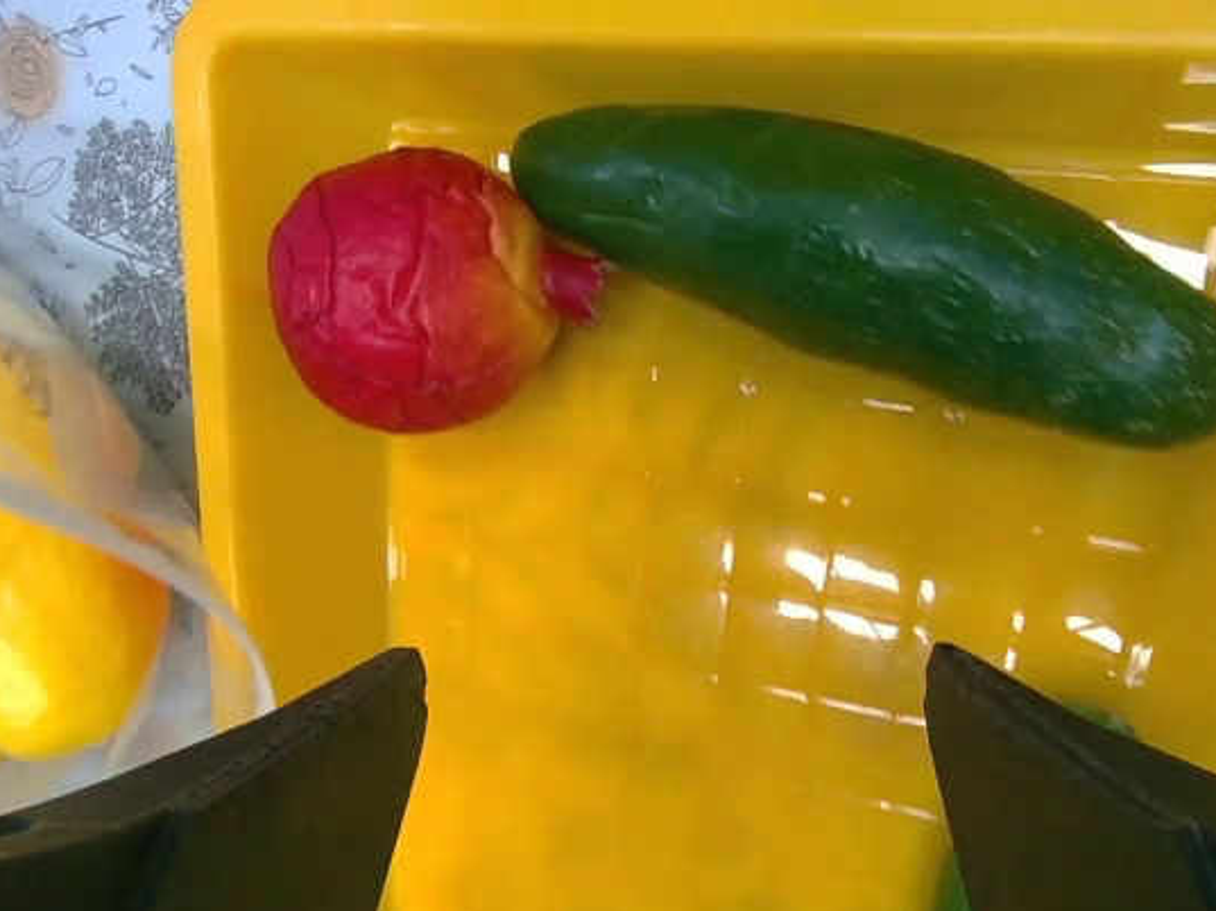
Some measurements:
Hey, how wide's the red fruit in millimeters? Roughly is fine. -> Best guess: 62 mm.
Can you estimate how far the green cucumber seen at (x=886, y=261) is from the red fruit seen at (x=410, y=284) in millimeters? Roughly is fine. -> Straight line: 98 mm.
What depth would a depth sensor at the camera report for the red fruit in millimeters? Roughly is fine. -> About 186 mm.
